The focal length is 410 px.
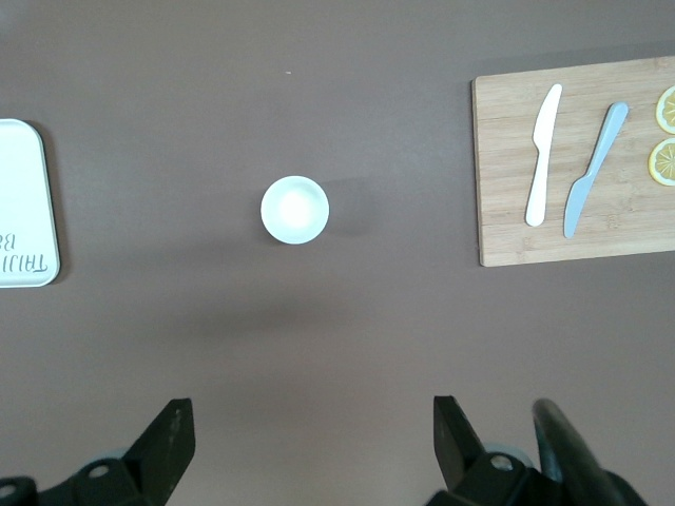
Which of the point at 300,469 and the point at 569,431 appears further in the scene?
the point at 300,469

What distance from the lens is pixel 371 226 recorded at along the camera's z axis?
538mm

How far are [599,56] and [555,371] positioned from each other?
1.357ft

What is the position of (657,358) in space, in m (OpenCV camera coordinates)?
(0.439, 0.144, 0.558)

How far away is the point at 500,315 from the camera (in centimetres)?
55.3

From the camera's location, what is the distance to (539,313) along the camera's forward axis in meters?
0.551

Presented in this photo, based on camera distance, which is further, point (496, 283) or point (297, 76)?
point (496, 283)

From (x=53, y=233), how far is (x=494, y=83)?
0.604 metres

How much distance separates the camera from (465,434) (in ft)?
0.388

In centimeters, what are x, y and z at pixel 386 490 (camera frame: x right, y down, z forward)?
(6.9, 34.8, 59.7)

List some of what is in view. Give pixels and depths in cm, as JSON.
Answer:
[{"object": "cutting board", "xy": [512, 237], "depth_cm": 52.5}]

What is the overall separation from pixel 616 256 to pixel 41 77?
78.2 centimetres

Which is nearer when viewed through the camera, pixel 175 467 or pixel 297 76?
pixel 175 467

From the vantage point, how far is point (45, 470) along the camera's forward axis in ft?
1.978

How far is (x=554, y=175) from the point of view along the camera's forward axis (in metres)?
0.511

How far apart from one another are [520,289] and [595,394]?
7.53 inches

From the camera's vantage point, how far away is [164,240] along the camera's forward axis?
547 mm

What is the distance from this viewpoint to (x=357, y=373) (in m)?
0.570
